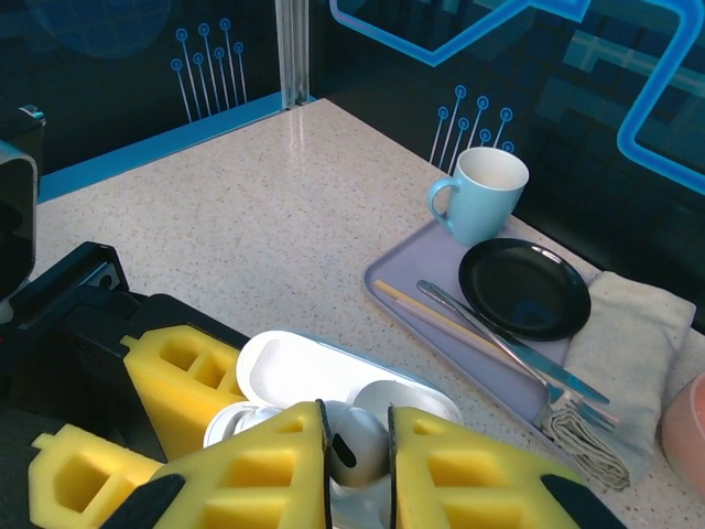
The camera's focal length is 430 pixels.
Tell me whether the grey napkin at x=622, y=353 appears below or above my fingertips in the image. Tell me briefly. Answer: In the image, the grey napkin at x=622, y=353 is above the fingertips.
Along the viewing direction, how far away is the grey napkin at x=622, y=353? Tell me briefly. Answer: Somewhere near 437mm.
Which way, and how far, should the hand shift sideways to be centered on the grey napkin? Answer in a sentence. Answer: It comes to 272mm right.
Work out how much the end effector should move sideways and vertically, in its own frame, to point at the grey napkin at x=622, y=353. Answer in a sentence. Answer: Shift 272mm right and 199mm down.
